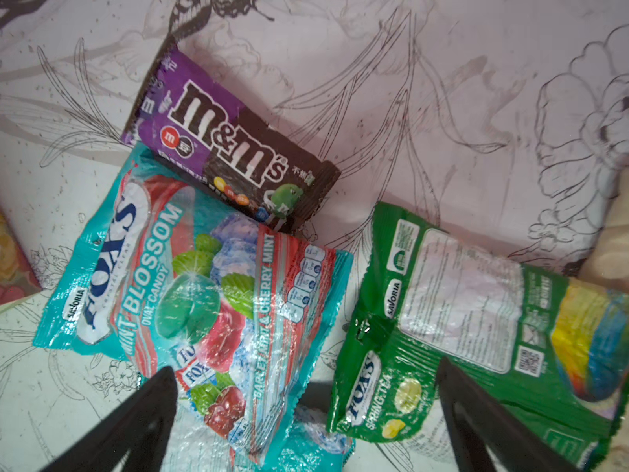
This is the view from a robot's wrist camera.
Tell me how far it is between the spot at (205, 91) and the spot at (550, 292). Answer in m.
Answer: around 0.215m
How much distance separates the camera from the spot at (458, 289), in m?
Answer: around 0.146m
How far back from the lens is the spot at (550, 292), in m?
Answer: around 0.147m
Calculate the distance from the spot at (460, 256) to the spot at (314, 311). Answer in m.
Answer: around 0.086m
